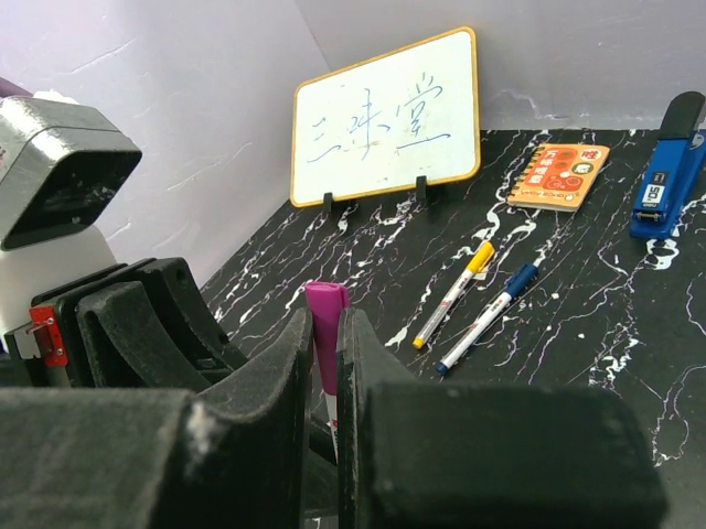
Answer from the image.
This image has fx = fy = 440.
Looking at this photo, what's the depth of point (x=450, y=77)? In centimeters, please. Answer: 56.9 centimeters
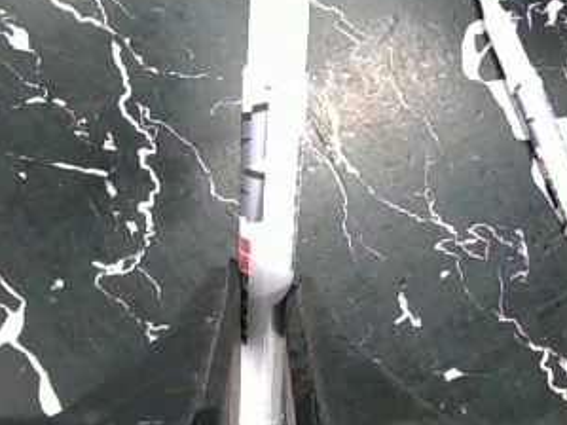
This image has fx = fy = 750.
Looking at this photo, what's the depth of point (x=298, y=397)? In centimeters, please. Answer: 8.9 centimeters
